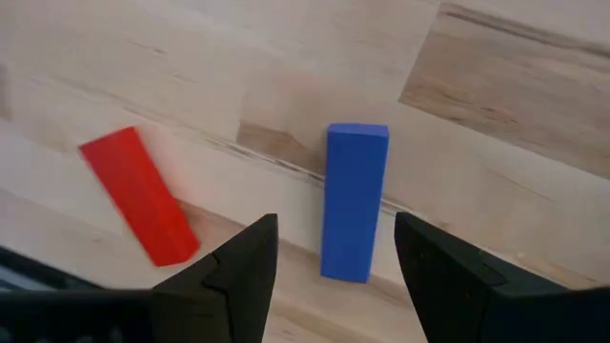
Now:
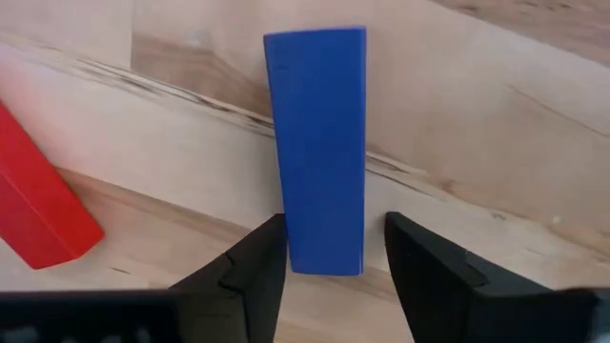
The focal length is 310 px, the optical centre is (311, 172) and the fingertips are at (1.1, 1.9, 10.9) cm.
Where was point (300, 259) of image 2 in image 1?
[328, 267]
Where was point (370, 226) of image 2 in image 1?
[379, 249]
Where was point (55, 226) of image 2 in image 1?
[175, 238]
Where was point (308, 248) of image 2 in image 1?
[334, 260]
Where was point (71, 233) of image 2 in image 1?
[182, 243]
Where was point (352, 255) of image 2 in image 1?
[362, 268]
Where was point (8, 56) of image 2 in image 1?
[161, 131]
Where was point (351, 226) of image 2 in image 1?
[364, 248]
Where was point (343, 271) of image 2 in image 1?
[356, 278]
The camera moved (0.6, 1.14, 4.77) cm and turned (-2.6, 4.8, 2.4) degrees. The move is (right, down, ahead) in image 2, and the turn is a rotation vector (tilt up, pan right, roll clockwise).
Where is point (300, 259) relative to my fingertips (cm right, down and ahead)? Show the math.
In image 1: (328, 267)
Lens distortion: small
With the camera's turn undone = (328, 267) rotated by (2.6, -4.8, -2.4) degrees = (306, 251)
Parallax in y = 251 - 259 = -8 px, too small to triangulate
Depth ≈ 9.8 cm
Right of the camera = (x - centre x) * depth / focal length = (300 - 311) * 9.8 / 310 = -0.3 cm
Down from the camera = (y - centre y) * depth / focal length = (259 - 172) * 9.8 / 310 = 2.8 cm
From the fingertips = (right, down, depth) - fingertips = (-0.3, 2.8, 9.8) - (1.1, 1.9, 10.9) = (-1.4, 0.9, -1.1) cm
Would the fingertips close on that exact spot? yes
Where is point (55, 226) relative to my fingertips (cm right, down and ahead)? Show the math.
In image 1: (175, 238)
Lens distortion: small
With the camera's turn undone = (175, 238) rotated by (2.6, -4.8, -2.4) degrees = (147, 232)
Parallax in x = 147 - 55 = 92 px
Pixels from centre = 147 - 311 = -164 px
Depth = (focal length * move right - pixels from centre * move ahead) / parallax = (310 * 0.6 - (-164) * 4.77) / 92 = (186 - (-782.28)) / 92 = 968.28 / 92 = 10.5 cm
Right of the camera = (x - centre x) * depth / focal length = (55 - 311) * 10.5 / 310 = -8.7 cm
Down from the camera = (y - centre y) * depth / focal length = (226 - 172) * 10.5 / 310 = 1.8 cm
From the fingertips = (right, down, depth) - fingertips = (-8.7, 1.8, 10.5) - (1.1, 1.9, 10.9) = (-9.8, -0.1, -0.4) cm
Would the fingertips close on that exact spot? no
